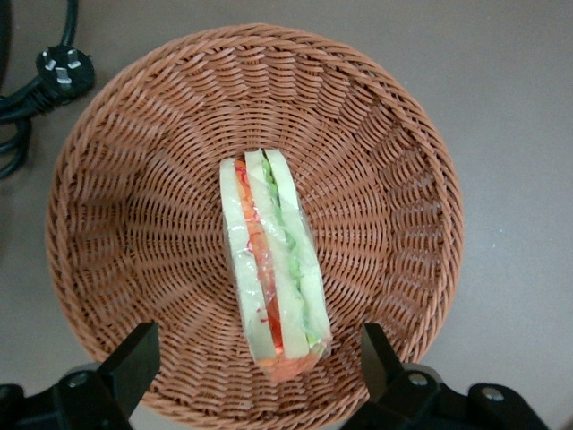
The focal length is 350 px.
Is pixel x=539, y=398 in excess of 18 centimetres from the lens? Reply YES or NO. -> YES
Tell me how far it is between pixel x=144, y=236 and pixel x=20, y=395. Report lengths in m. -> approx 0.183 metres
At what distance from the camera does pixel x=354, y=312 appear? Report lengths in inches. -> Its depth is about 11.5 inches.
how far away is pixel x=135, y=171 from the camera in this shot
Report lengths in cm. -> About 27.9 centimetres.
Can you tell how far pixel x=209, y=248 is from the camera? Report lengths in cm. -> Estimated at 28.3 centimetres.
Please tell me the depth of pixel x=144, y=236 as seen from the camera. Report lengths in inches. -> It's about 11.1 inches away.
